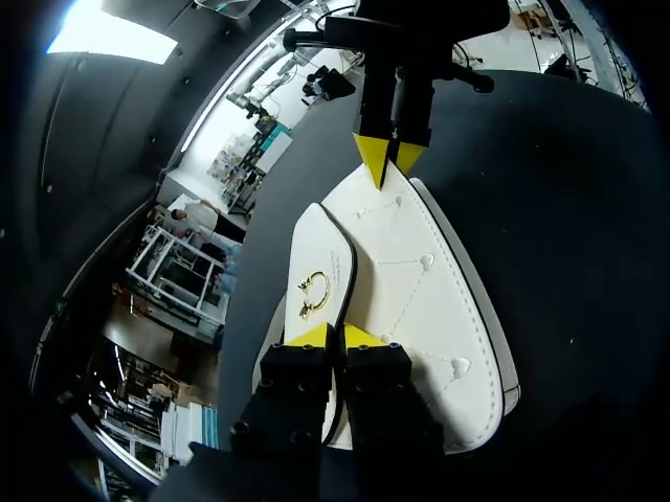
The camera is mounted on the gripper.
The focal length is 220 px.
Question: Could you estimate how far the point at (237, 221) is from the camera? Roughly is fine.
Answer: Approx. 206 in

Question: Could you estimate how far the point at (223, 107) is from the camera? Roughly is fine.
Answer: Approx. 171 in

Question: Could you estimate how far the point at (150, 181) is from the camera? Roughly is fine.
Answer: Approx. 165 in

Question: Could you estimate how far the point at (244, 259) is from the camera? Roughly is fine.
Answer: Approx. 24 in

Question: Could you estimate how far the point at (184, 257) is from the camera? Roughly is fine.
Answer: Approx. 137 in

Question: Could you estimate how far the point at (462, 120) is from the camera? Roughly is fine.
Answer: Approx. 7 in

